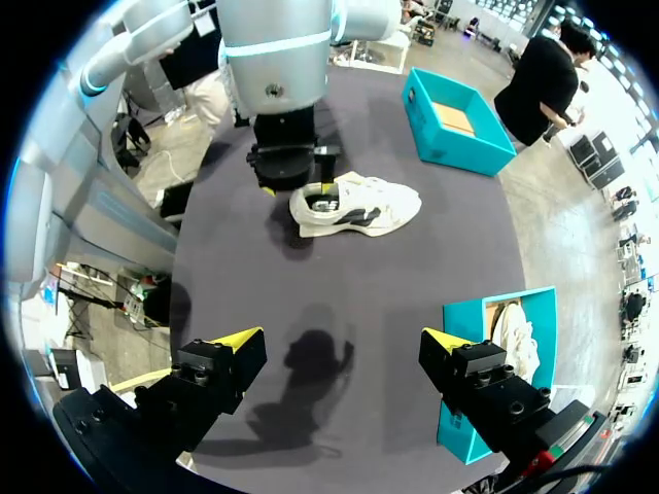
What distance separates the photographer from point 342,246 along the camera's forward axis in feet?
1.538

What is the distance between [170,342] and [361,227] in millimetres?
533

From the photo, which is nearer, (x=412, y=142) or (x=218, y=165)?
(x=218, y=165)

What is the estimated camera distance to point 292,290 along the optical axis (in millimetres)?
432

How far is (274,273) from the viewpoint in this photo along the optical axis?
43.8cm

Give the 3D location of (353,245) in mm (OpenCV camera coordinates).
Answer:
(22, -16, 472)

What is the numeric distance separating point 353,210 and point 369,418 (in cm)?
44.3

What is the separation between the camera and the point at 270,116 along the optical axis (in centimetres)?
18.9

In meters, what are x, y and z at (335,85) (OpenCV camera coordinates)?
(-0.033, -0.633, 0.643)

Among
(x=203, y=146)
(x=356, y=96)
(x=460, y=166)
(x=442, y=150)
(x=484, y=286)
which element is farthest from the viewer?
(x=203, y=146)

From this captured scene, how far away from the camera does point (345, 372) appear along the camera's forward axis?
396 mm

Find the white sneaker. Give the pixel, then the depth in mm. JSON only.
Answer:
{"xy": [359, 206], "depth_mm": 400}

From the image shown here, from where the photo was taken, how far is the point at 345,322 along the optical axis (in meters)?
0.425

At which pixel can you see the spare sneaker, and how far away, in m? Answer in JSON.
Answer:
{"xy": [514, 333], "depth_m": 0.372}

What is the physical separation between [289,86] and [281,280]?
1.192 ft

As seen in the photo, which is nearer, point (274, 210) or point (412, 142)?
point (274, 210)

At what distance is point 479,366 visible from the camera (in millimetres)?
68

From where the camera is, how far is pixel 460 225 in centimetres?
51.8

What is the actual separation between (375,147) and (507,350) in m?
0.641
